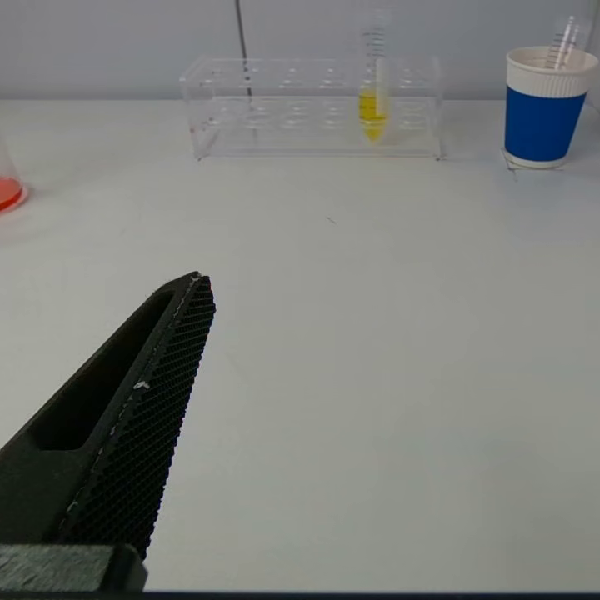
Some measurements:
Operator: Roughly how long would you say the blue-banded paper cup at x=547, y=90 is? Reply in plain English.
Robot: Estimated 9.2 cm.
